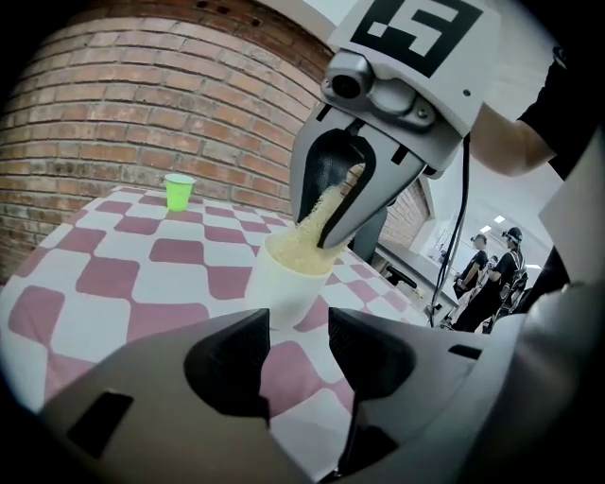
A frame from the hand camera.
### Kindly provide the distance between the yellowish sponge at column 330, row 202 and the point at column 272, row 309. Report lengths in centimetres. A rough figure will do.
12 centimetres.

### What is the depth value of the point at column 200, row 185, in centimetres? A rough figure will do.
39 centimetres.

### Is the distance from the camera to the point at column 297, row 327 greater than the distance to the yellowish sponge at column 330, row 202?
Yes.

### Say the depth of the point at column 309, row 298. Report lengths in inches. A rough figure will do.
5 inches.

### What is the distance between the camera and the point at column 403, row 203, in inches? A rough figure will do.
49 inches.

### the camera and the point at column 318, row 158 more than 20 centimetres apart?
No.

